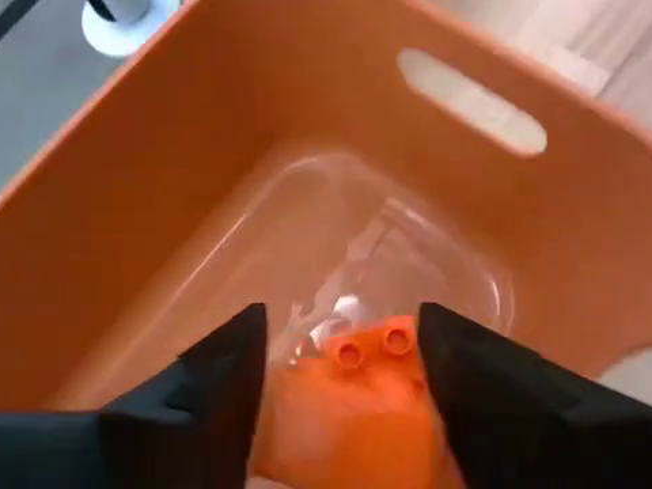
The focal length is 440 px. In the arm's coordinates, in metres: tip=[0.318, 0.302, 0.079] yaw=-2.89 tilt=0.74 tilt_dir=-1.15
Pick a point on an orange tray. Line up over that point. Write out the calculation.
Orange tray: at (257, 175)
Spot straight below the gripper: (351, 349)
Error right in the image ≈ -0.036 m
Error up in the image ≈ 0.072 m
Image right, in the arm's axes = (cos(yaw), sin(yaw)) = (cos(-2.89), sin(-2.89)) = (-0.969, -0.249)
Image up, in the arm's axes = (-sin(yaw), cos(yaw)) = (0.249, -0.969)
Move = error right × image right + error up × image up = -0.036 × (-0.969, -0.249) + 0.072 × (0.249, -0.969) = (0.053, -0.061) m
Goal = tip + move = (0.318, 0.302) + (0.053, -0.061) = (0.371, 0.241) m
Distance to move = √(0.053² + (-0.061)²) = 0.081 m
Lined up to begin with (within 0.02 m)? 0.081 ≥ 0.02, so no
